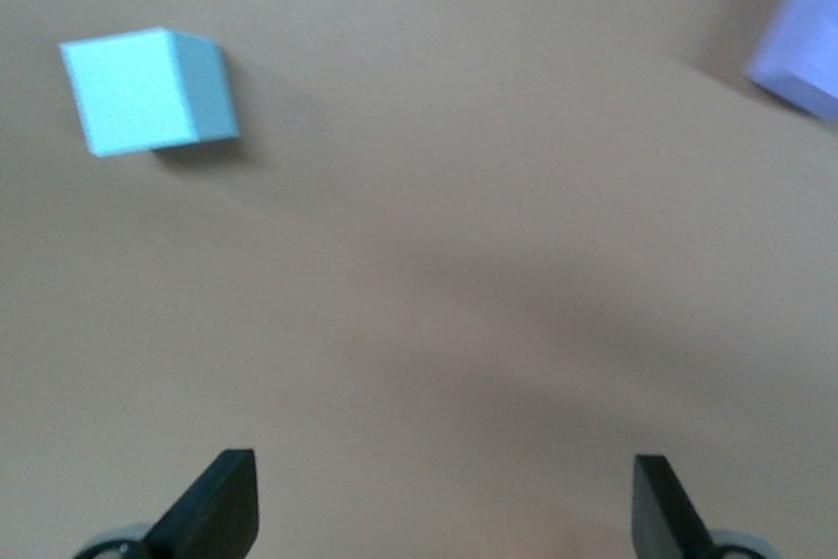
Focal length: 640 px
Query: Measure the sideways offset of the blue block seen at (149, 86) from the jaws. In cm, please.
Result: left: 17.5 cm
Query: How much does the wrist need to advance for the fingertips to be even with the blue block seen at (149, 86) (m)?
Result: about 0.200 m
